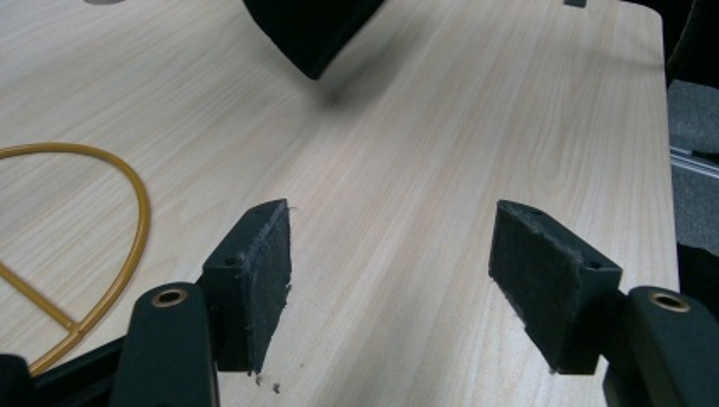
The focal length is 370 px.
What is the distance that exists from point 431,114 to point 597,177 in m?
0.115

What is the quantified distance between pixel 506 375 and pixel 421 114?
0.177 meters

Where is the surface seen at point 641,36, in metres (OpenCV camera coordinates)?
(0.269, -0.160, 0.348)

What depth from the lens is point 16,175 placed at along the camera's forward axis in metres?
0.219

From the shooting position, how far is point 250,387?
15.3 centimetres

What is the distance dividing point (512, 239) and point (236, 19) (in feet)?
1.141

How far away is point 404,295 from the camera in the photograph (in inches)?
7.08

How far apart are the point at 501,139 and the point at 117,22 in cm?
35.4

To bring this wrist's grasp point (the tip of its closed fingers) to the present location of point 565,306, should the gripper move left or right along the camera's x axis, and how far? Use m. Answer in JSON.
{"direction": "right", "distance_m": 0.032}

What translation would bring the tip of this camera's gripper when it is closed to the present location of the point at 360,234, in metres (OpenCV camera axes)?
(-0.009, 0.009, 0.088)

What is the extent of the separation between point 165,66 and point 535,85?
297 mm

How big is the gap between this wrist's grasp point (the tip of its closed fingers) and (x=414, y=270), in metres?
0.082

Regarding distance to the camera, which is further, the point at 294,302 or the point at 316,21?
the point at 316,21

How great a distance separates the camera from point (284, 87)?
0.281 meters

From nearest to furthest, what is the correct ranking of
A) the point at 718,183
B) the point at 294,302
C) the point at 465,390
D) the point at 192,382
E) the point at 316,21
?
1. the point at 192,382
2. the point at 465,390
3. the point at 294,302
4. the point at 316,21
5. the point at 718,183

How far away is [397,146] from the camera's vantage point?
0.245 meters

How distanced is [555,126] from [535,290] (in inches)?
8.57

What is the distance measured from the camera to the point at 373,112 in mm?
265

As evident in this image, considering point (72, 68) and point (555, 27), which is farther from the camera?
point (555, 27)

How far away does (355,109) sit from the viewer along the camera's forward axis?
26.8 centimetres

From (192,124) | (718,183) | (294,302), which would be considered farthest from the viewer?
(718,183)

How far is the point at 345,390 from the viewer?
15.3 centimetres

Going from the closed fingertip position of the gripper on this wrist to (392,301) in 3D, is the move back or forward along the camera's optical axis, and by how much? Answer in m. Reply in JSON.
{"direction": "forward", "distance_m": 0.065}

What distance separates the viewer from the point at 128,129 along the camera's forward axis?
247mm

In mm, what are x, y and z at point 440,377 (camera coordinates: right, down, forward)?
(34, 74, 157)

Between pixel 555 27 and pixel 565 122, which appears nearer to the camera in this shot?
pixel 565 122

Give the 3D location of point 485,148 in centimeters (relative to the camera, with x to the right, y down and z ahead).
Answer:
(8.4, -3.7, 24.6)
